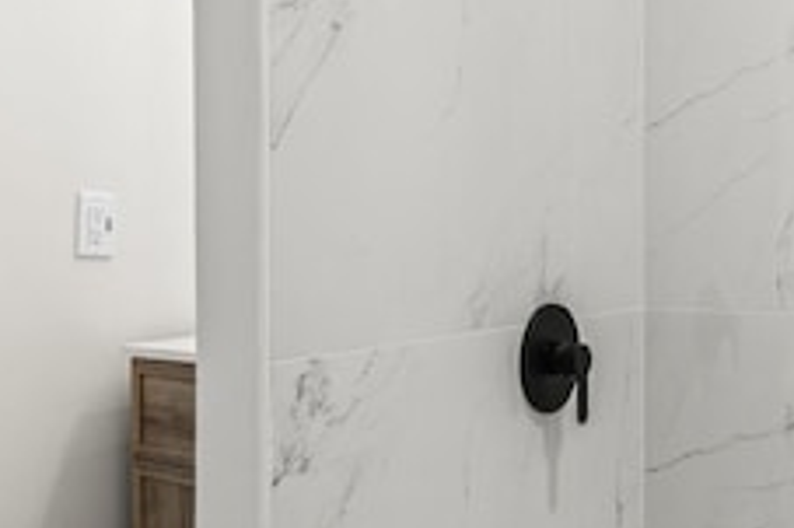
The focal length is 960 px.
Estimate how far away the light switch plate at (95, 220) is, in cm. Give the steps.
Endpoints: (96, 190), (94, 259)
Physical span ≈ 12.6 cm
Span in pixels = √((96 - 94)² + (259 - 190)²) = 69 px
Depth = focal length · physical span / span in pixels = 960 · 12.6 / 69 = 175.3 cm
